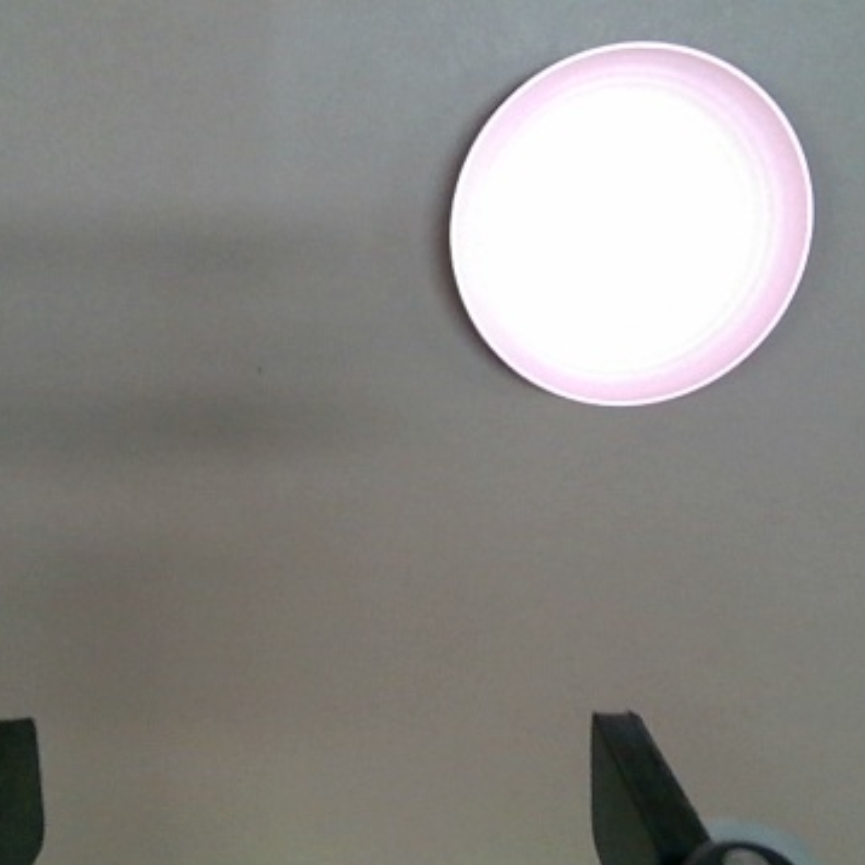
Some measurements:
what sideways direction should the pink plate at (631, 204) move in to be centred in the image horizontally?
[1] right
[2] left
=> 2
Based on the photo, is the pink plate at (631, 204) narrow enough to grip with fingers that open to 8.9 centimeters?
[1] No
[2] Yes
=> 1
